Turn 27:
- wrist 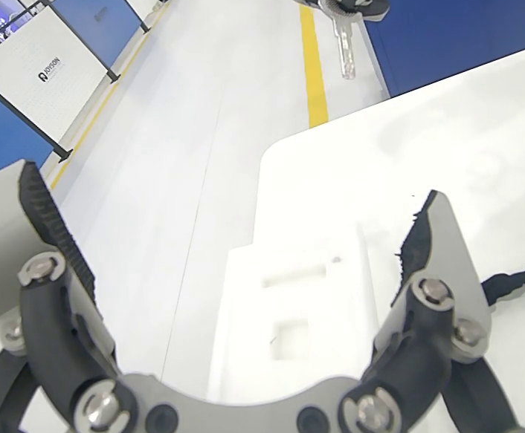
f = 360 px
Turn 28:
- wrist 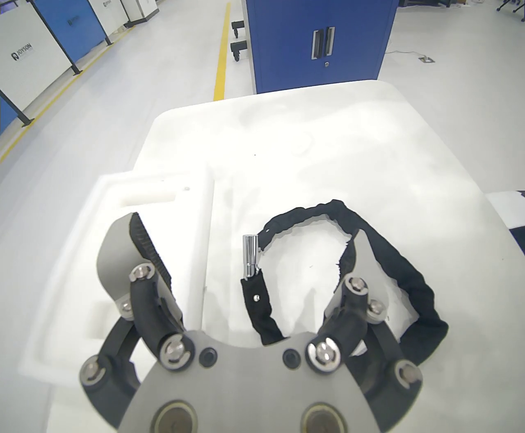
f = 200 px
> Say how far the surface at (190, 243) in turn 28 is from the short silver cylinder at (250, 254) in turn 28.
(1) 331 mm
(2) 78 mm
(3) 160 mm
2
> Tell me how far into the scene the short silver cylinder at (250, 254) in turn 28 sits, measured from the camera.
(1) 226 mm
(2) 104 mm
1
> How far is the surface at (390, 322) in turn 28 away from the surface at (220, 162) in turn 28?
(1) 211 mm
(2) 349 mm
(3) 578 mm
2
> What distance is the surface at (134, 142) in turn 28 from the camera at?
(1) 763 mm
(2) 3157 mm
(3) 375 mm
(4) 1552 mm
4
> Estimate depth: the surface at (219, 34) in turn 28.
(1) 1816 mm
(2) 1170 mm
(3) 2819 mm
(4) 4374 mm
3
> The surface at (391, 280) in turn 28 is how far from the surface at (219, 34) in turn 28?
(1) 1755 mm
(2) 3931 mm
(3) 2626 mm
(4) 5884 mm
2
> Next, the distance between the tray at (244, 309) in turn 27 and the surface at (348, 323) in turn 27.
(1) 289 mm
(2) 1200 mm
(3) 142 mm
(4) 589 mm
3
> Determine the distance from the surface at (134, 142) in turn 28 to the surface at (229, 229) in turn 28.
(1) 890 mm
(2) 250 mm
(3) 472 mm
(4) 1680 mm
4
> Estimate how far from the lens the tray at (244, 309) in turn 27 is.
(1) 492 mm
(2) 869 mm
1
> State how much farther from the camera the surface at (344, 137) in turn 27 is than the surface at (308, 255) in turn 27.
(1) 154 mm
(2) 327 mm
1
